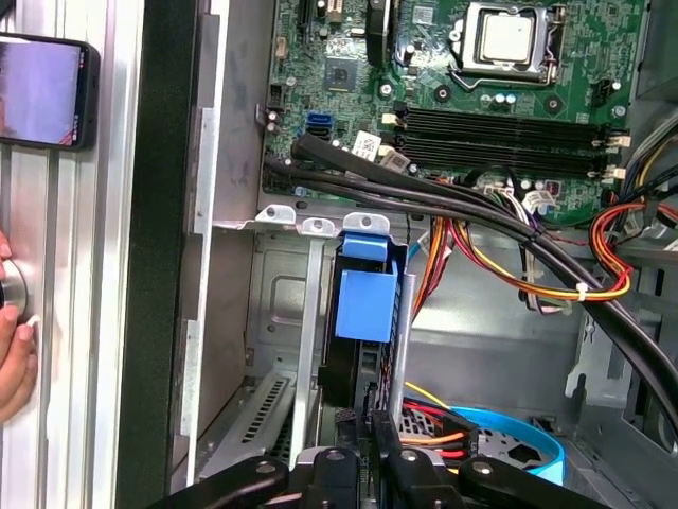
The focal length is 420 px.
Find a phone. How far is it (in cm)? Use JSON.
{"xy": [42, 90], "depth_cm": 31.1}
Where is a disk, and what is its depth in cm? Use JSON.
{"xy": [366, 292], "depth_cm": 16.1}
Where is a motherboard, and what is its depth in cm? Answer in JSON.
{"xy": [444, 64], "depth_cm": 28.9}
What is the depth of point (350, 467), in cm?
10.5
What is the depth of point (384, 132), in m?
0.29
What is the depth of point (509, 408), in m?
0.32
